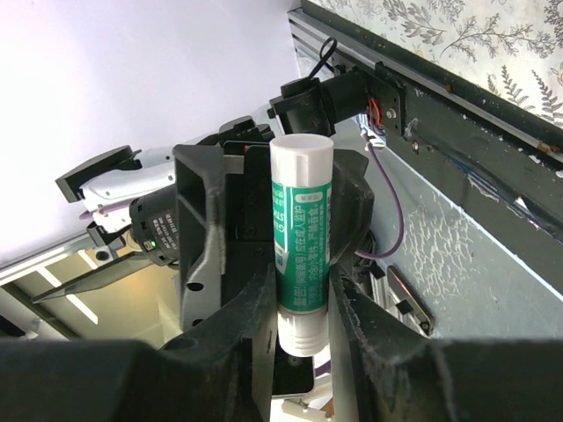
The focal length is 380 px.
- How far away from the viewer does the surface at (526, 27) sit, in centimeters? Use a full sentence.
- Measured from the camera, the surface at (526, 27) is 26.8 cm away.
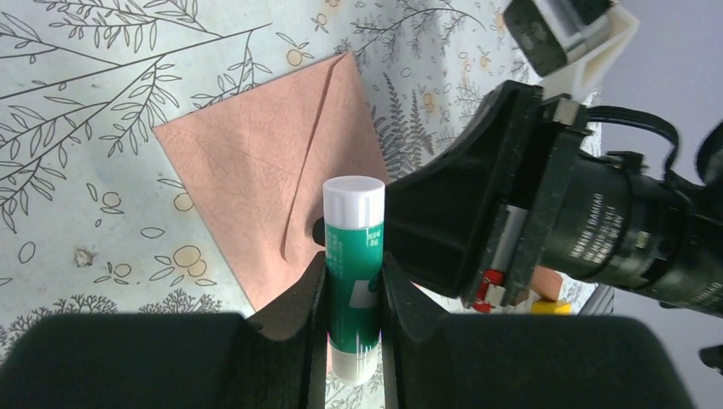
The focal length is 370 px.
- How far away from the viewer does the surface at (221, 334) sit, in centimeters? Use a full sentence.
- Measured from the camera, the surface at (221, 334) is 4.0 cm away.
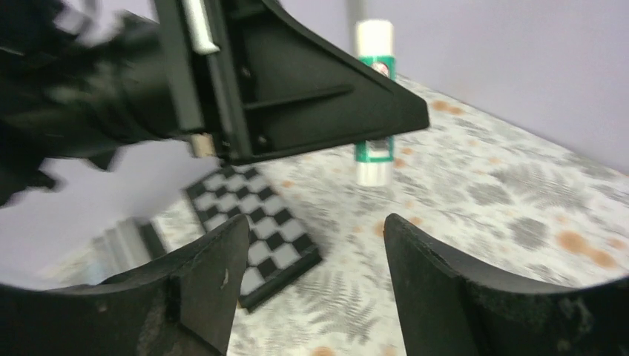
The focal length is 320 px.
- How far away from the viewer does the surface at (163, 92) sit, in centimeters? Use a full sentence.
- Measured from the camera, the surface at (163, 92) is 14.8 cm away.
